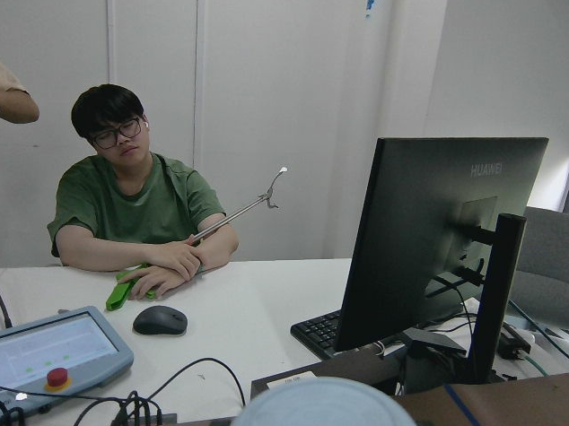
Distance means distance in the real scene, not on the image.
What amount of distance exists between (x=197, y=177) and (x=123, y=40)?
110.0 centimetres

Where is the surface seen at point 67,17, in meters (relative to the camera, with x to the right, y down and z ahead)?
(-1.004, -0.907, 1.915)

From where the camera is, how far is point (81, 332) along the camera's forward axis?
0.773 m

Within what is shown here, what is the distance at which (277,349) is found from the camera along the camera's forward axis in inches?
32.37

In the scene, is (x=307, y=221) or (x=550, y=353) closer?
(x=550, y=353)

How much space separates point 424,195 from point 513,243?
0.182 meters

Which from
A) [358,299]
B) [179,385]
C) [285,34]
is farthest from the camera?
[285,34]

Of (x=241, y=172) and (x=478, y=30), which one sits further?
(x=241, y=172)

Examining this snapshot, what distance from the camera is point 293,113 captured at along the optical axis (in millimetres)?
2357

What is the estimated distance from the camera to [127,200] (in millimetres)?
1272

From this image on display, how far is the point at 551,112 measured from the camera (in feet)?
6.560

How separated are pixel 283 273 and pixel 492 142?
65.2cm

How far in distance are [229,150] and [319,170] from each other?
563 millimetres

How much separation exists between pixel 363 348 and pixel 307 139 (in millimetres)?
1809

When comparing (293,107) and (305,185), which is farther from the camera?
(305,185)

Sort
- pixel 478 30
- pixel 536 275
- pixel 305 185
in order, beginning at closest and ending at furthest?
1. pixel 536 275
2. pixel 478 30
3. pixel 305 185

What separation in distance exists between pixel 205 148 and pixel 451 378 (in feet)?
6.003

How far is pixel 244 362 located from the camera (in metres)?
0.775

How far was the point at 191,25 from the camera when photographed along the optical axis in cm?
207.3

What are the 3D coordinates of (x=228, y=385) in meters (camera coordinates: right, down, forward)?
(-0.097, 0.297, 0.717)

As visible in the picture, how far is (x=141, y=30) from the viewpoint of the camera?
2.018m

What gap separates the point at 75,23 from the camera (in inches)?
76.01

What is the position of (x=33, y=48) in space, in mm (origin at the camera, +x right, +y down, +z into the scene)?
(-1159, -759, 1911)
